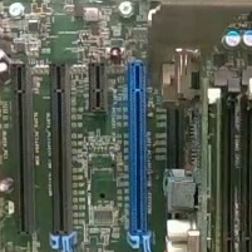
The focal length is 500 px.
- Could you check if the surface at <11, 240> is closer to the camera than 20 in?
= Yes
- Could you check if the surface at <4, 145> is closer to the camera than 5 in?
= No
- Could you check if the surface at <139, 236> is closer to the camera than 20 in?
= Yes
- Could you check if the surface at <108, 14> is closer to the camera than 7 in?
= No
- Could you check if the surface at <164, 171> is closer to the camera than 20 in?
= Yes
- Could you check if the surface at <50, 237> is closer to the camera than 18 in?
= Yes
